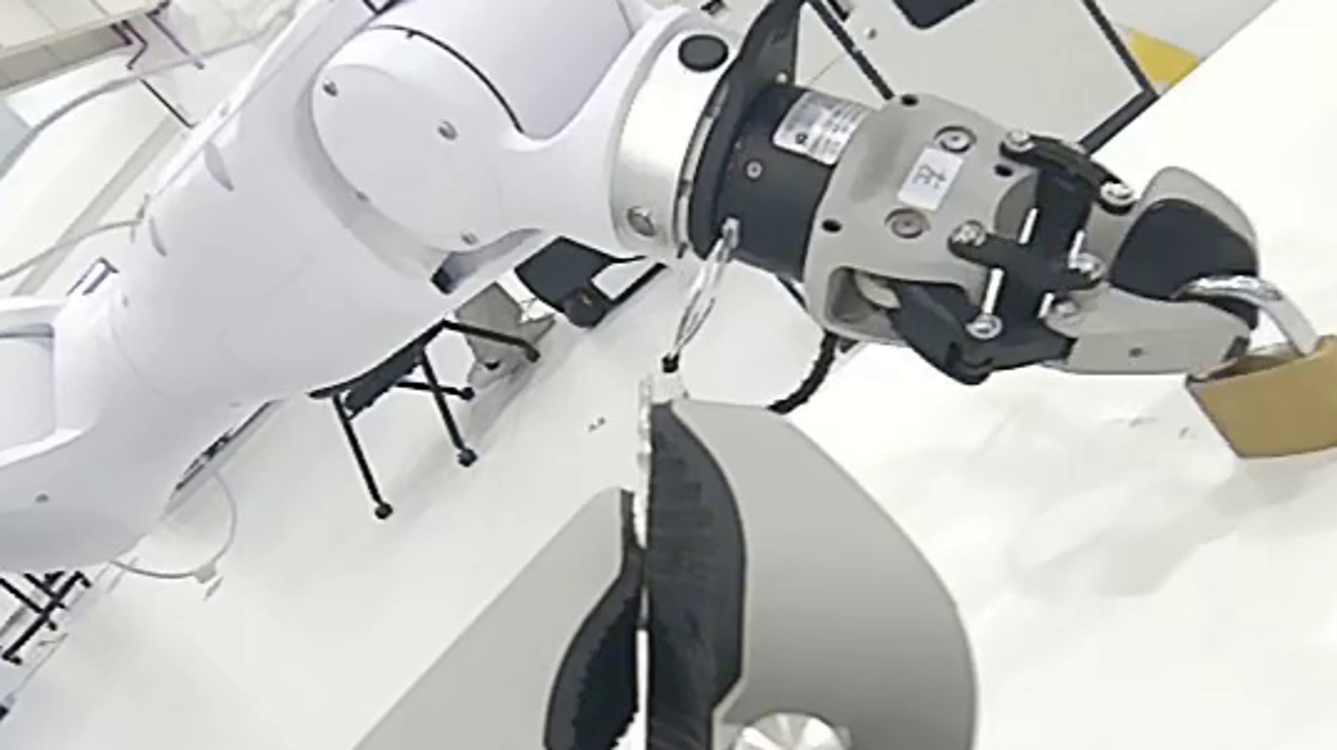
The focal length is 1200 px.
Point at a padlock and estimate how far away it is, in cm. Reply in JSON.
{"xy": [1286, 403], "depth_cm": 33.1}
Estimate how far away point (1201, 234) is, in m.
0.33
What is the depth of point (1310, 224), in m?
0.40
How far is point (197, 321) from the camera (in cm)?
43.9
